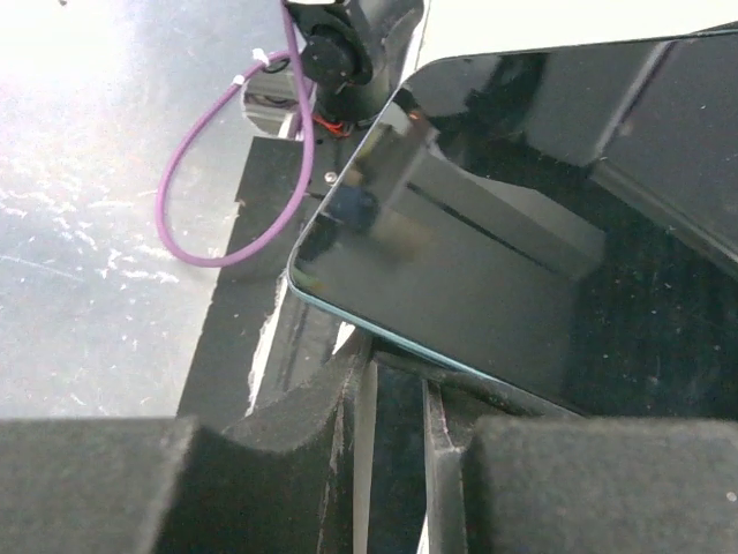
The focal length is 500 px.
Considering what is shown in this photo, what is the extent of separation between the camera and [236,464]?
0.04 m

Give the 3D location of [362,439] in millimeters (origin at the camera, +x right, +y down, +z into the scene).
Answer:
(-1, 37, 114)

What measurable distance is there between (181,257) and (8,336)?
14.7cm

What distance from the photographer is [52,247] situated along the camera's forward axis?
0.44 m

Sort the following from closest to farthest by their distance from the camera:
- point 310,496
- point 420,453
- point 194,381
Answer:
point 310,496, point 420,453, point 194,381

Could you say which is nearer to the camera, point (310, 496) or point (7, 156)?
point (310, 496)

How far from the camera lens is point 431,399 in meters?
0.09

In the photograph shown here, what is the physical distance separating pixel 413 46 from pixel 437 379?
45.5 centimetres

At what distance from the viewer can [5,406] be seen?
0.41 m

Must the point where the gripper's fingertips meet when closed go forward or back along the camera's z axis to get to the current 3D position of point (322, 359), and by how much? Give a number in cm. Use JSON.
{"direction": "forward", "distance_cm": 24.6}

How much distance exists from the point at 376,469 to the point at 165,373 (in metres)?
0.18

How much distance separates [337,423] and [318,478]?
1.4 cm

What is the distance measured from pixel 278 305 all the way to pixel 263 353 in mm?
40

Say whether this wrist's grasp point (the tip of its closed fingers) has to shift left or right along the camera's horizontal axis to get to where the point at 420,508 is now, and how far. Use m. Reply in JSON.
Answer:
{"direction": "right", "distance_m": 0.027}

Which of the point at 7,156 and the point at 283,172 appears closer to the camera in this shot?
the point at 283,172

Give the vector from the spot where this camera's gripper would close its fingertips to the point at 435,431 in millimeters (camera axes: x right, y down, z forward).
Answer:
(0, 5, -75)

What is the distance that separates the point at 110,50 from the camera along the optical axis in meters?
0.50

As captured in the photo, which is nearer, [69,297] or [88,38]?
[69,297]

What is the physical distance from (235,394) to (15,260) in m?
0.22

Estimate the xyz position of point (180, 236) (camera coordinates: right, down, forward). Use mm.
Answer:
(-156, -34, 435)

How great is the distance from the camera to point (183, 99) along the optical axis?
0.48 metres

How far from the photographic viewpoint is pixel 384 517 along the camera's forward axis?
13.95 inches

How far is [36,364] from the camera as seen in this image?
41.3 cm

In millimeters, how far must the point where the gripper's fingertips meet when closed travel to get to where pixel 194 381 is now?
290

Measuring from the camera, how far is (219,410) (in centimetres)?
38.6

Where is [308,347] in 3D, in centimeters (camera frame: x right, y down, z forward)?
(-4.6, 5.5, 39.8)

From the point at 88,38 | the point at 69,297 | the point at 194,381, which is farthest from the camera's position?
the point at 88,38
